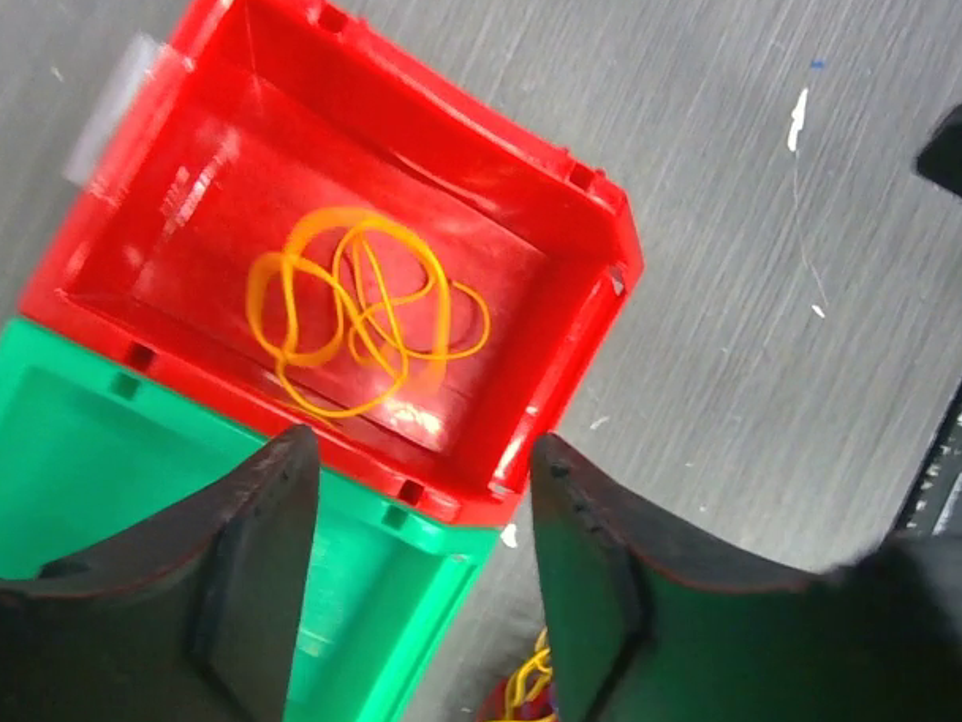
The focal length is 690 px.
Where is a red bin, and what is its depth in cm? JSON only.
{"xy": [290, 119], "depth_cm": 26.8}
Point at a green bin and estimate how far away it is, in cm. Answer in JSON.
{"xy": [75, 448], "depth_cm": 26.3}
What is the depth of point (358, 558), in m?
0.290
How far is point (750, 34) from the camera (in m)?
0.308
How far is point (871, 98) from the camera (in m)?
0.325
